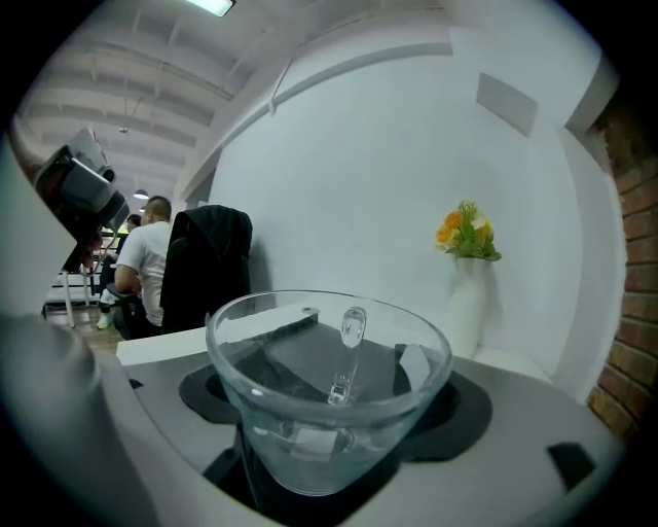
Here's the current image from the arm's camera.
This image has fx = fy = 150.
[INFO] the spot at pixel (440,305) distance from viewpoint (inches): 15
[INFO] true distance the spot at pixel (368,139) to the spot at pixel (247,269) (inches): 29
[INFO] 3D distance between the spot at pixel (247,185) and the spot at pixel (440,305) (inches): 49
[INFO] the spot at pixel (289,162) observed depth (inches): 29
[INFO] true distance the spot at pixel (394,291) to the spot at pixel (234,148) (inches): 71
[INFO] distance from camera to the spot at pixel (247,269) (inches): 26
